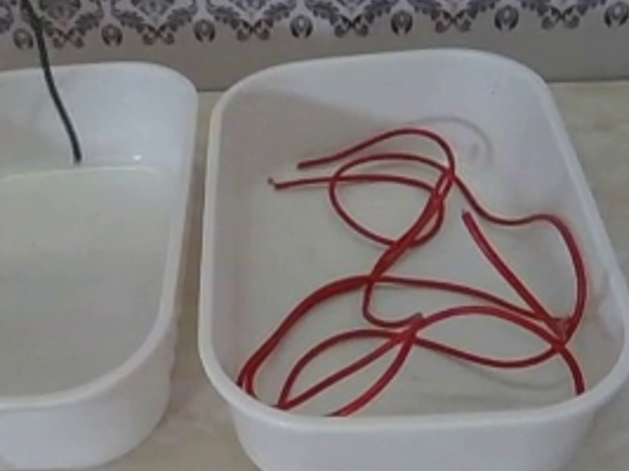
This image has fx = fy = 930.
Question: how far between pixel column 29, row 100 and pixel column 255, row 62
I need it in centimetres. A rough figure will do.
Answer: ~15 cm

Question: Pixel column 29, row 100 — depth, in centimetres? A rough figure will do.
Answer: ~53 cm

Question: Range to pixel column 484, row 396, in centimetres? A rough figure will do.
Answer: ~41 cm

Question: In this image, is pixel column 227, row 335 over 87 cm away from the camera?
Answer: No

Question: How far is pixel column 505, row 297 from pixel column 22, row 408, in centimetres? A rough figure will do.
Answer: ~23 cm

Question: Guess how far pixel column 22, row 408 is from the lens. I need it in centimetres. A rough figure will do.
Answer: ~33 cm

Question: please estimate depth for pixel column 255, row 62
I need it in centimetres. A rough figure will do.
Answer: ~60 cm

